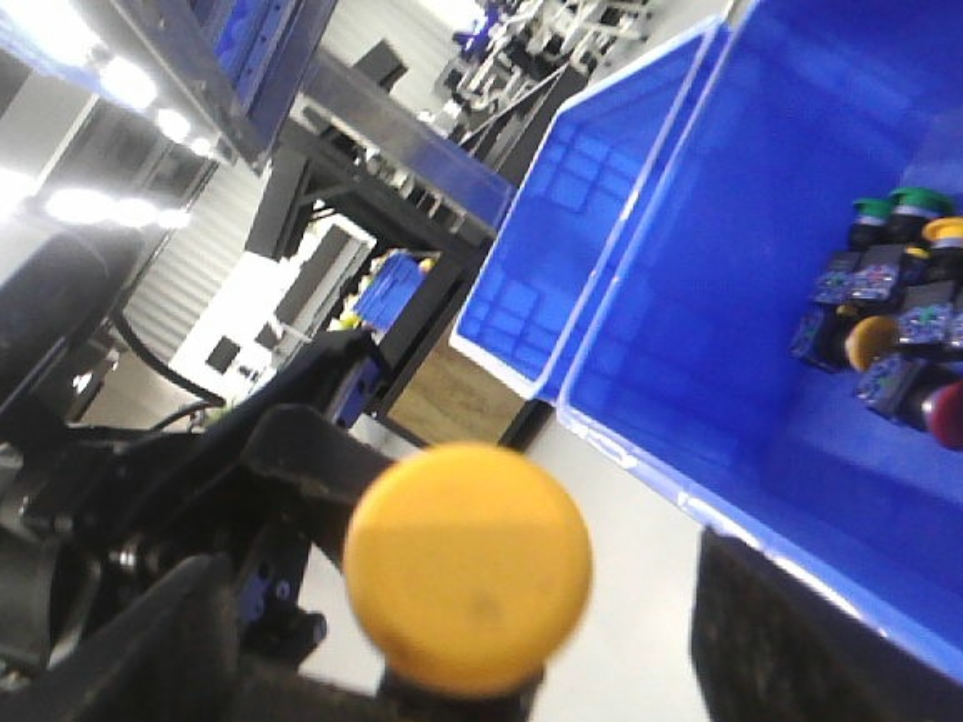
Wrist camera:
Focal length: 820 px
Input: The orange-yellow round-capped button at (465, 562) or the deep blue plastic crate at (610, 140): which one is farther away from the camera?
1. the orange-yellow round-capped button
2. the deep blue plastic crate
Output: 2.
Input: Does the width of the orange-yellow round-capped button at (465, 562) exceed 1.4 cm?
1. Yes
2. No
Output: 1.
